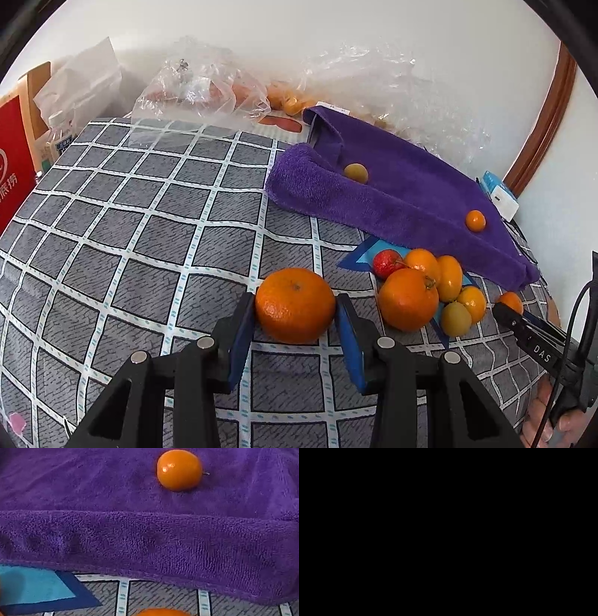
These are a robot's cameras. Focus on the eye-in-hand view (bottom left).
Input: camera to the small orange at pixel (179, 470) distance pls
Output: 183 mm
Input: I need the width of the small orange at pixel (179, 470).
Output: 34 mm
